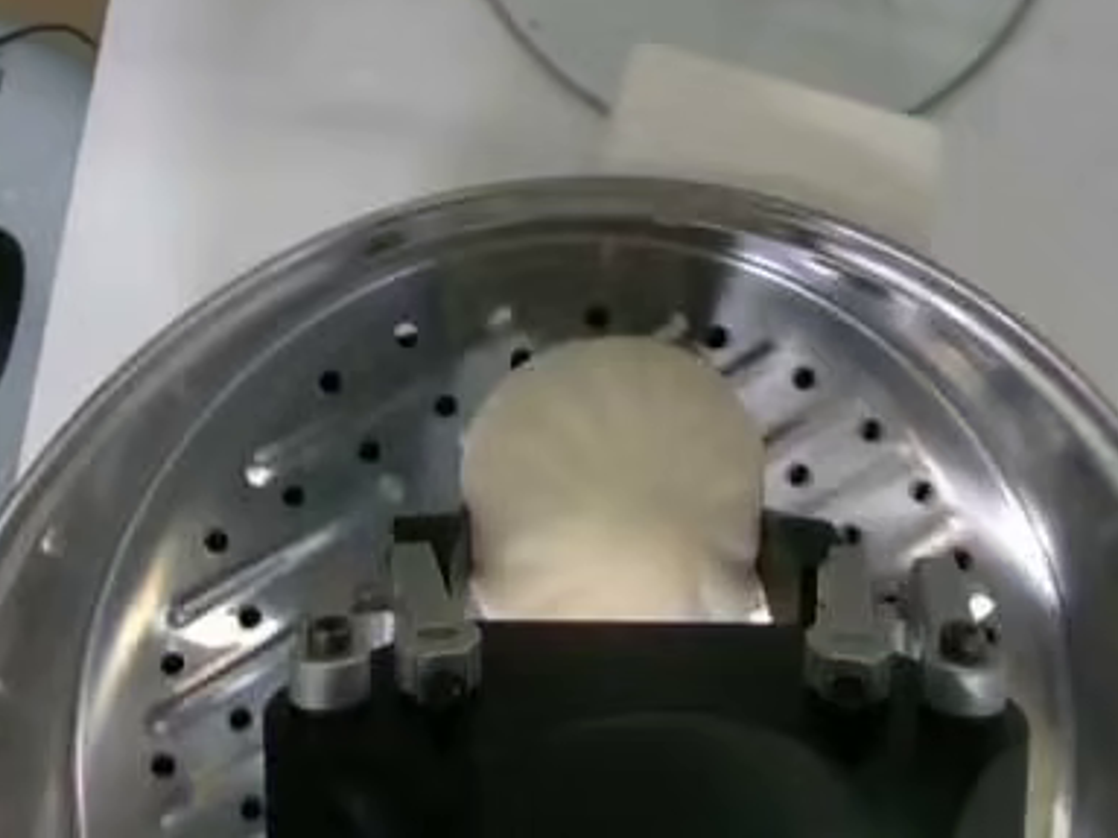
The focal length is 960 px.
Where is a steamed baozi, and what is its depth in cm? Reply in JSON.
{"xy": [605, 486], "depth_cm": 22.7}
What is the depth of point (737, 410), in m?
0.23
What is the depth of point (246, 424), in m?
0.27
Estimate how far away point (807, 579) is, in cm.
19.8
